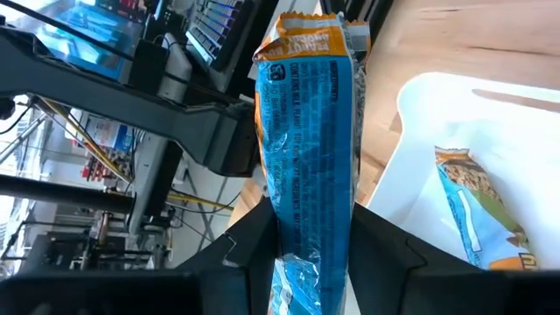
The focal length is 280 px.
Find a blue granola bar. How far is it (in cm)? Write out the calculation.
Location: (308, 131)
Edge pixels: (262, 161), (358, 167)
Size in the image = sqrt((358 - 262)^2 + (167 - 161)^2) = 96 px
True size ≈ 2.8 cm
Depth = focal length * true size / size in the image = 280 * 2.8 / 96 = 8.2 cm
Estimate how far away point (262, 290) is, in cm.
7.2
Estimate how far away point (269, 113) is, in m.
0.08
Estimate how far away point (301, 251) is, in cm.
9.0
